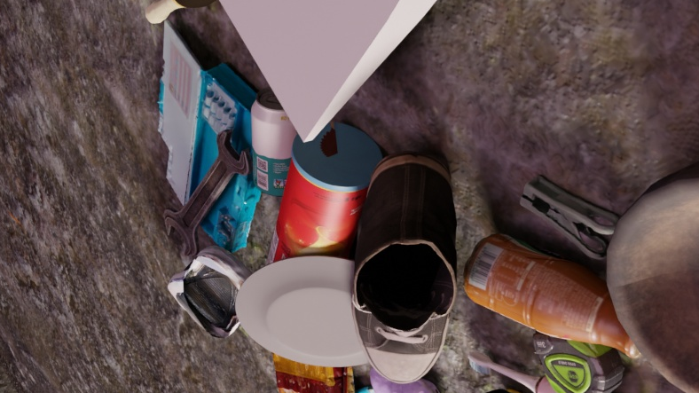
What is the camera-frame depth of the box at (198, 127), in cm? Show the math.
Opposite edges: (166, 22), (236, 251)
True size across the line of sight: about 27.0 cm
Apparent size = sqrt((236 - 166)^2 + (251 - 22)^2) = 239 px
Focal length: about 810 px
Depth = focal length * true size / apparent size = 810 * 27.0 / 239 = 91.5 cm
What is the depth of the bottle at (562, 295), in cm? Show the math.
Opposite edges: (464, 285), (640, 355)
True size across the line of sight: about 13.9 cm
Apparent size = sqrt((640 - 464)^2 + (355 - 285)^2) = 189 px
Depth = focal length * true size / apparent size = 810 * 13.9 / 189 = 59.6 cm
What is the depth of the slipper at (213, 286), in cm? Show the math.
Opposite edges: (176, 273), (233, 333)
True size across the line of sight: about 10.3 cm
Apparent size = sqrt((233 - 176)^2 + (333 - 273)^2) = 83 px
Depth = focal length * true size / apparent size = 810 * 10.3 / 83 = 100.5 cm
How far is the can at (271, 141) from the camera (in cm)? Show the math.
Opposite edges: (269, 88), (273, 195)
True size across the line of sight: about 10.5 cm
Apparent size = sqrt((273 - 269)^2 + (195 - 88)^2) = 107 px
Depth = focal length * true size / apparent size = 810 * 10.5 / 107 = 79.5 cm
